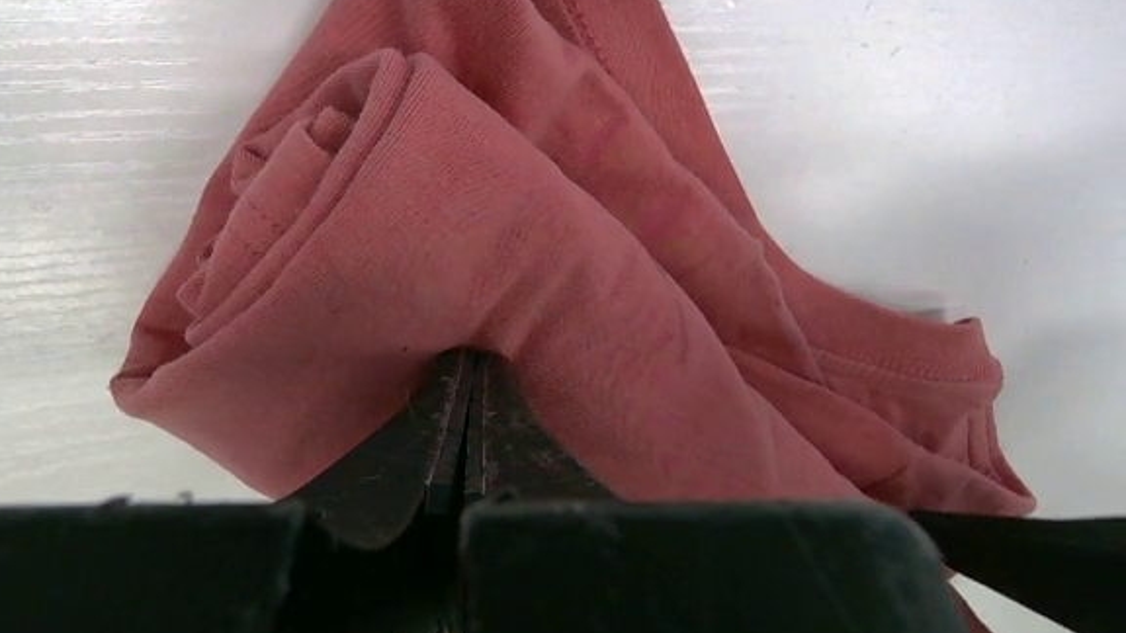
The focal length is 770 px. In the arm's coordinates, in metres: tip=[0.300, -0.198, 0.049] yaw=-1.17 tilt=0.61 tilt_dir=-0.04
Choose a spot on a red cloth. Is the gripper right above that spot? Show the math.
Red cloth: at (485, 163)
Going straight down, the gripper lands at: (439, 304)
Offset right in the picture: about 0.002 m
Offset up in the picture: about 0.040 m
Picture right, in the arm's axes = (cos(yaw), sin(yaw)) = (cos(-1.17), sin(-1.17)) = (0.390, -0.921)
Picture up, in the arm's axes = (-sin(yaw), cos(yaw)) = (0.921, 0.390)
Move = offset right * picture right + offset up * picture up = 0.002 * (0.390, -0.921) + 0.040 * (0.921, 0.390) = (0.038, 0.014) m
Target = tip + move = (0.300, -0.198) + (0.038, 0.014) = (0.338, -0.184) m
Distance to move = sqrt(0.038^2 + 0.014^2) = 0.040 m
Lined up (within 0.02 m)? 0.040 >= 0.02, so no
